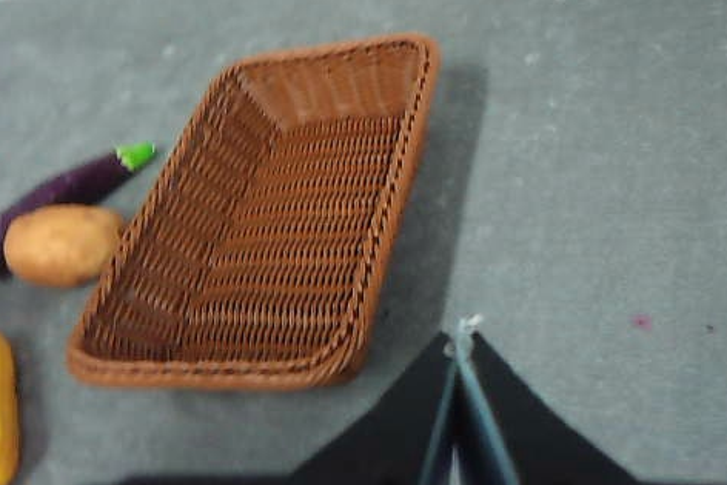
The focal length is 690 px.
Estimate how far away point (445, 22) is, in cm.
63.5
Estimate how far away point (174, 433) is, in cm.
42.9
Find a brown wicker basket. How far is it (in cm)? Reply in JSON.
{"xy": [244, 276], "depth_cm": 48.7}
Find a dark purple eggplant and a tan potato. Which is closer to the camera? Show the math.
Dark purple eggplant: pixel (87, 183), depth ≈ 58.5 cm
Tan potato: pixel (62, 244), depth ≈ 50.6 cm
Comparison: 50.6 < 58.5
Closer to the camera: tan potato
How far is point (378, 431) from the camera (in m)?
0.089
